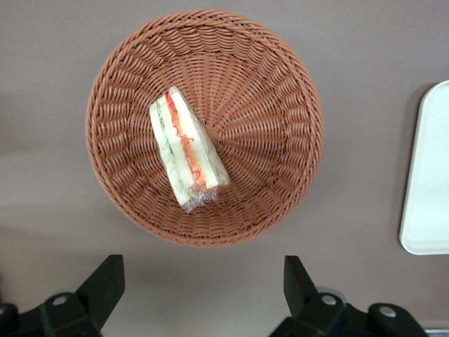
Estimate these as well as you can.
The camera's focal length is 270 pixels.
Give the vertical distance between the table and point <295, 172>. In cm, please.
4.6 centimetres
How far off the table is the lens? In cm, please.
38.8 centimetres
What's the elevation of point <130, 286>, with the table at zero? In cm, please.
0.0 centimetres
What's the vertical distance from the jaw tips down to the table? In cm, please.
24.5 centimetres
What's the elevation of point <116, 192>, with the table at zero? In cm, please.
5.2 centimetres
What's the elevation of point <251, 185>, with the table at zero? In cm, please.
1.5 centimetres
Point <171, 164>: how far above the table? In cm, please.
10.3 centimetres
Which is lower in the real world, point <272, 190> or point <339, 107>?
point <339, 107>
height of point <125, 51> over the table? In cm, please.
5.8 centimetres
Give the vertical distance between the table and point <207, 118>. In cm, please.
2.0 centimetres
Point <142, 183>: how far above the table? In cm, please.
1.5 centimetres
